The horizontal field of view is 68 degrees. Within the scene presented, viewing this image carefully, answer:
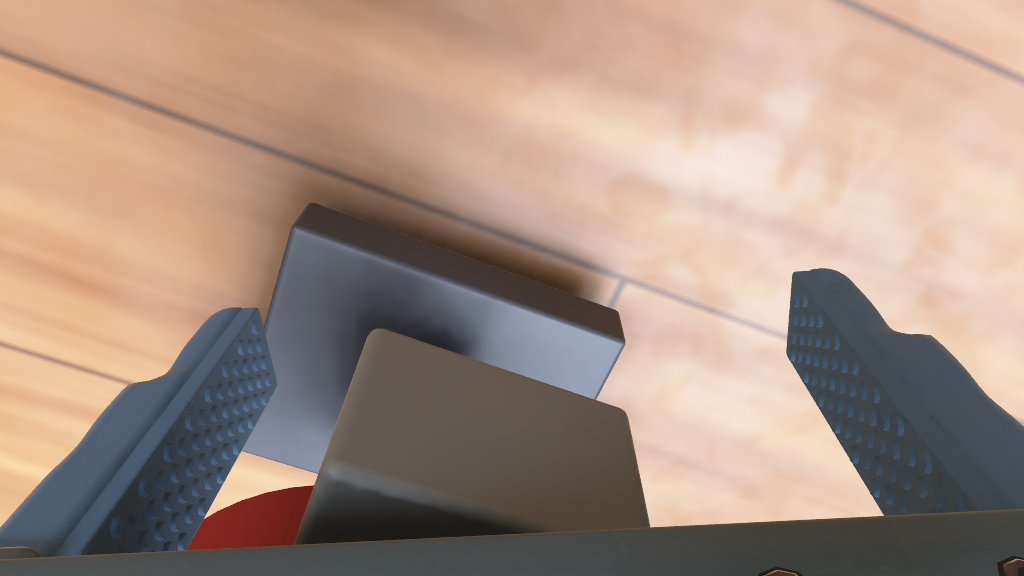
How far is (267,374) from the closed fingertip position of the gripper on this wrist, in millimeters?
56

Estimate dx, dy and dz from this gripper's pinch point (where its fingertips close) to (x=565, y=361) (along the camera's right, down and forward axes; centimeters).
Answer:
(1.5, 1.5, 8.3)

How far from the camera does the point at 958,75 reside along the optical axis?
24.0cm

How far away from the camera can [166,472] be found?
0.12 m

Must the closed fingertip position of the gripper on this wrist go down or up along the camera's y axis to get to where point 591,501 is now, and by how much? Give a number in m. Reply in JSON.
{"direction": "down", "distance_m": 0.020}

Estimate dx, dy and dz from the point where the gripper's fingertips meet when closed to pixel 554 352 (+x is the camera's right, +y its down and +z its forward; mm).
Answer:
(11, 12, 82)

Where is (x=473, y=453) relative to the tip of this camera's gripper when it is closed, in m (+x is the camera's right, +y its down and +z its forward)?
(-0.008, 0.013, -0.061)

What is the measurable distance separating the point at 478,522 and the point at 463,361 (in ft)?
0.11

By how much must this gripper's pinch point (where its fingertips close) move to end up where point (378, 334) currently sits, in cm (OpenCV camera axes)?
(-2.3, -0.2, -4.5)

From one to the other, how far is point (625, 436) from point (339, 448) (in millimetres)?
47

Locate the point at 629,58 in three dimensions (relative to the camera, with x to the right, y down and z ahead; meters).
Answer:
(0.037, -0.072, 0.239)

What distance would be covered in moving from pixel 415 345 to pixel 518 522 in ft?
0.12

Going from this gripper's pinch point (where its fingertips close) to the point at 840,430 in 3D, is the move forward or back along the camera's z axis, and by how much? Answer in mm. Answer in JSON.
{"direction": "back", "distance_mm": 29}

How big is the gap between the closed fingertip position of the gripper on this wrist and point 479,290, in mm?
74

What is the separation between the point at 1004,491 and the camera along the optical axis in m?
0.09

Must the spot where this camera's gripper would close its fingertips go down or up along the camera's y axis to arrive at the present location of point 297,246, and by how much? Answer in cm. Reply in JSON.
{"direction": "up", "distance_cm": 2.1}

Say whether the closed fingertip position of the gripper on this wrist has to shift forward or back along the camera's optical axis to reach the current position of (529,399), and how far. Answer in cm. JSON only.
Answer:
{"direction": "back", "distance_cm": 4.5}

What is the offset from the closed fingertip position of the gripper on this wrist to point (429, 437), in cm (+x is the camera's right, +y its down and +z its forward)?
(-1.4, 1.1, -6.2)

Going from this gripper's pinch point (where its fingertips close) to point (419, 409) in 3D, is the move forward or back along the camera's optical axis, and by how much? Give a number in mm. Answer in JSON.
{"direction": "back", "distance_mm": 57}

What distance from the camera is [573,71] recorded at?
0.24 meters
